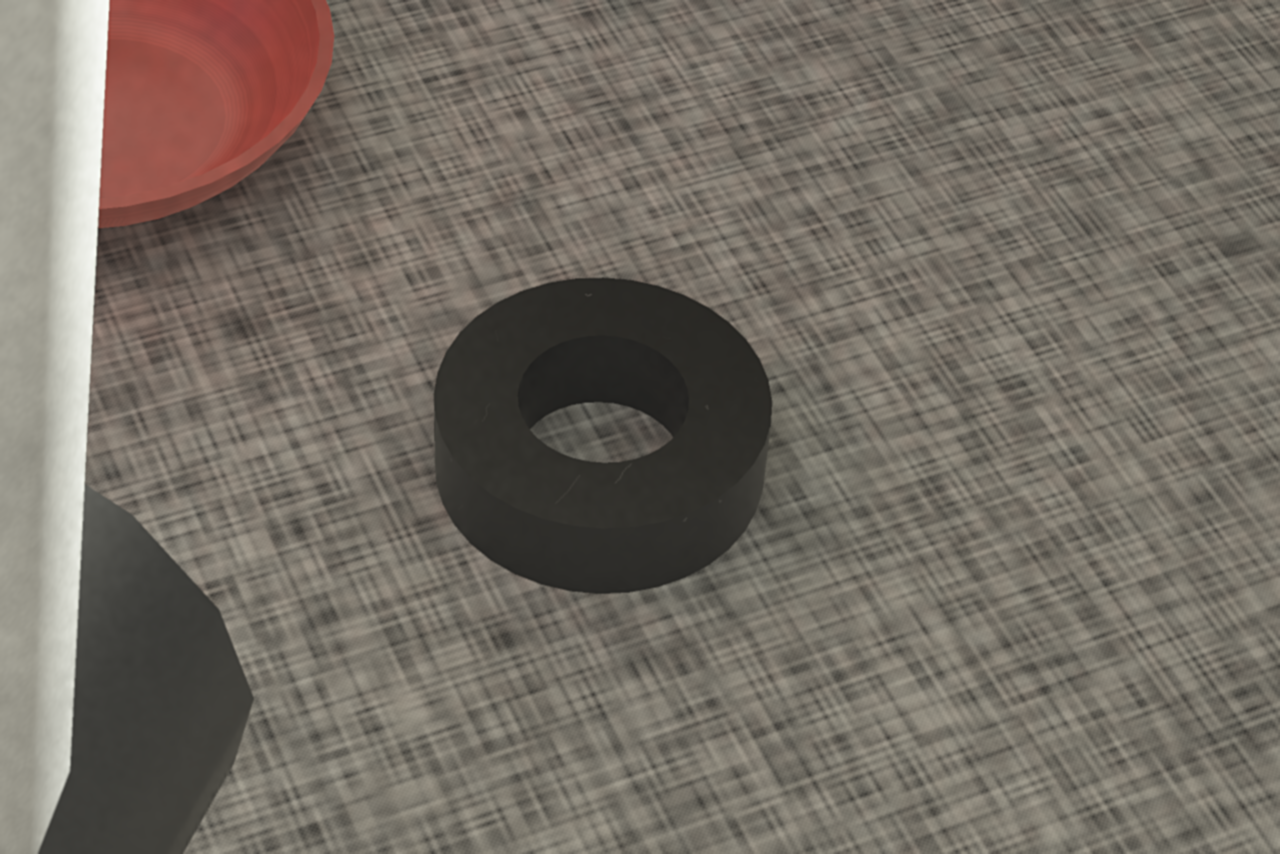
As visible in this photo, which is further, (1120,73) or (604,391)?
(1120,73)

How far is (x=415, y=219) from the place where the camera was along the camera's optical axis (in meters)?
0.566

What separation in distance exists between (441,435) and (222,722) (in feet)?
0.511

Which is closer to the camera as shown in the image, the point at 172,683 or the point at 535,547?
the point at 172,683

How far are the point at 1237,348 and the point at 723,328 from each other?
0.109 m

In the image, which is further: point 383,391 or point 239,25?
point 239,25

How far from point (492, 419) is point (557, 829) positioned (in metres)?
0.080

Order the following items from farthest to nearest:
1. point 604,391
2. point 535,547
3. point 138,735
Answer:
1. point 604,391
2. point 535,547
3. point 138,735

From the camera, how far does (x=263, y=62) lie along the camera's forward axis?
58.1 cm

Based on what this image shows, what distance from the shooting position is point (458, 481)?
1.641ft

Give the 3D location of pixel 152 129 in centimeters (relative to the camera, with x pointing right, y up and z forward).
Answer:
(-10.3, 6.3, 57.4)

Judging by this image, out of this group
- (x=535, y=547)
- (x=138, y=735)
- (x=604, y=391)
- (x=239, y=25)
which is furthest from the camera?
(x=239, y=25)

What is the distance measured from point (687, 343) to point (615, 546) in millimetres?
48

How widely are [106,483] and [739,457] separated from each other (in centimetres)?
12.0

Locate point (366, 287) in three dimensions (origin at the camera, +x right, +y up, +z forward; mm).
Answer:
(-55, 28, 552)

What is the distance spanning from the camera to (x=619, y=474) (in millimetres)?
497

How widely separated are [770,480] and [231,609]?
0.345ft

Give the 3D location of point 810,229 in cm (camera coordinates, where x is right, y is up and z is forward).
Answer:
(3.6, 4.1, 56.9)

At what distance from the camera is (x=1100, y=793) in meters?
0.478

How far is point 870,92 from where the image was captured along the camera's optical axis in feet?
1.964

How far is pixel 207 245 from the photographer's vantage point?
558 mm

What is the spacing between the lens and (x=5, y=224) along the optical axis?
0.734ft

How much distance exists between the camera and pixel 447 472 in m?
0.504
